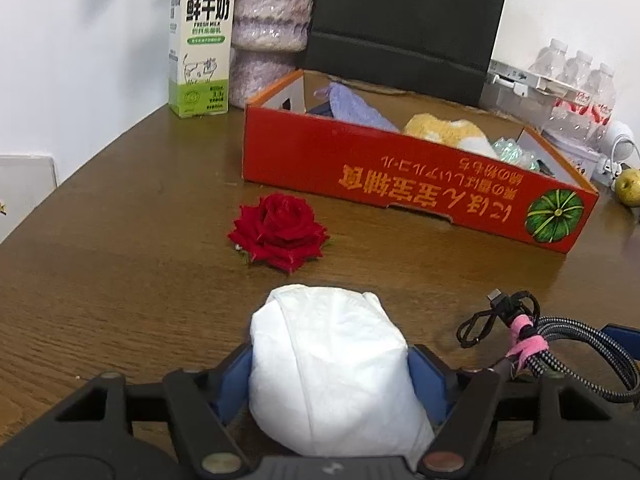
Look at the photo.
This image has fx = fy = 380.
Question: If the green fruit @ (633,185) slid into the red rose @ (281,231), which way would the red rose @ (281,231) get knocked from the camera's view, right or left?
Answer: left

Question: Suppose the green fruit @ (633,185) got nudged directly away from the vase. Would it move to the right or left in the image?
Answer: right

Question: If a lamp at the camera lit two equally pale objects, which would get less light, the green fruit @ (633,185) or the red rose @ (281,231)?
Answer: the green fruit

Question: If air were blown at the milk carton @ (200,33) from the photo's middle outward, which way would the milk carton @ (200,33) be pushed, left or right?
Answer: left

